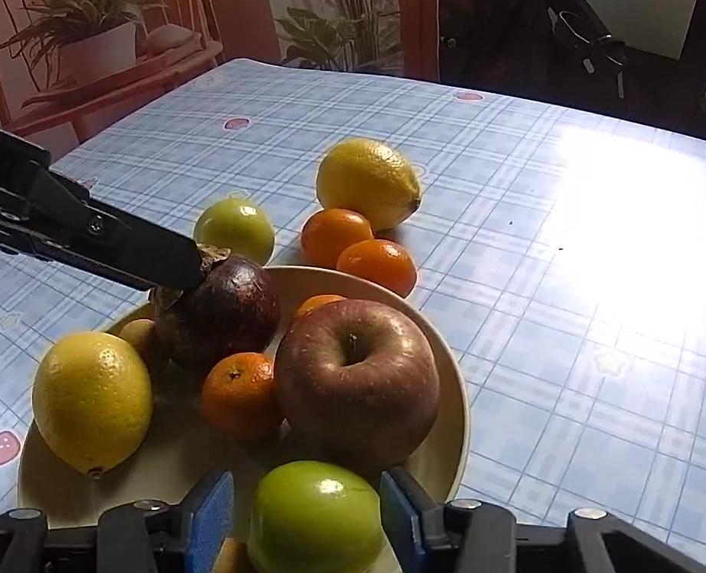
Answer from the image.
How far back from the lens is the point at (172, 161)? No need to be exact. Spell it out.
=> forty-eight centimetres
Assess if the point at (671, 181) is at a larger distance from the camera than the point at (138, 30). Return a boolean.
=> false
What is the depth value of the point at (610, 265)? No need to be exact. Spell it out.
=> thirty-one centimetres
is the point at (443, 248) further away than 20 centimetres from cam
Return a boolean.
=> true
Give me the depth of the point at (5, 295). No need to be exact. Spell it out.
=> thirty-six centimetres
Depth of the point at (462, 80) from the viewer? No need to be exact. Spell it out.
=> one hundred twenty-five centimetres
